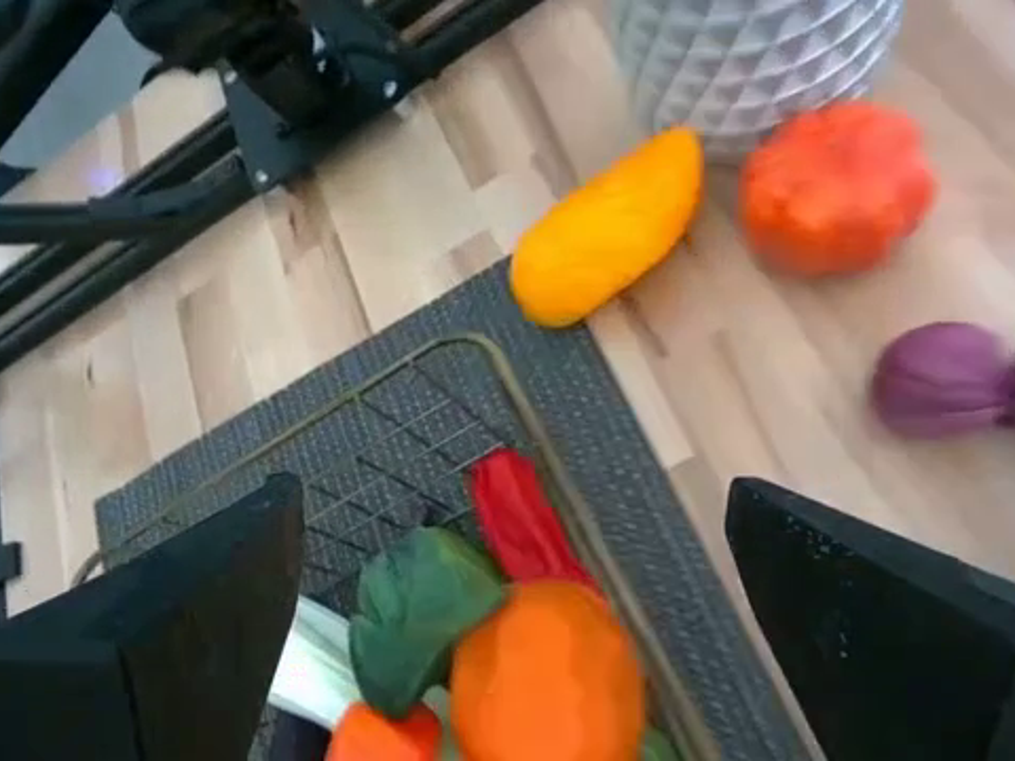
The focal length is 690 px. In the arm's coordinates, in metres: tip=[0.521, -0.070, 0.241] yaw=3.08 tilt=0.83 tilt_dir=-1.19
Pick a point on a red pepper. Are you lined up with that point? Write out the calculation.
Red pepper: pixel (521, 527)
Where the gripper would land, going straight down: (701, 598)
Error right in the picture ~ -0.069 m
Error up in the picture ~ 0.030 m
Picture right, in the arm's axes = (cos(yaw), sin(yaw)) = (cos(3.08), sin(3.08)) = (-0.998, 0.062)
Picture up, in the arm's axes = (-sin(yaw), cos(yaw)) = (-0.062, -0.998)
Move = error right * picture right + error up * picture up = -0.069 * (-0.998, 0.062) + 0.030 * (-0.062, -0.998) = (0.067, -0.034) m
New position = tip + move = (0.521, -0.070) + (0.067, -0.034) = (0.588, -0.104) m
Length of the move = sqrt(0.067**2 + (-0.034)**2) = 0.075 m
Lined up (within 0.02 m)? 0.075 >= 0.02, so no
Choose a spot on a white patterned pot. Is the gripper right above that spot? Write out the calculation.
White patterned pot: pixel (732, 62)
Where the gripper would land, going straight down: (701, 598)
Error right in the picture ~ 0.049 m
Error up in the picture ~ 0.200 m
Picture right, in the arm's axes = (cos(yaw), sin(yaw)) = (cos(3.08), sin(3.08)) = (-0.998, 0.062)
Picture up, in the arm's axes = (-sin(yaw), cos(yaw)) = (-0.062, -0.998)
Move = error right * picture right + error up * picture up = 0.049 * (-0.998, 0.062) + 0.200 * (-0.062, -0.998) = (-0.061, -0.197) m
New position = tip + move = (0.521, -0.070) + (-0.061, -0.197) = (0.460, -0.267) m
Length of the move = sqrt((-0.061)**2 + (-0.197)**2) = 0.206 m
Lined up (within 0.02 m)? 0.206 >= 0.02, so no
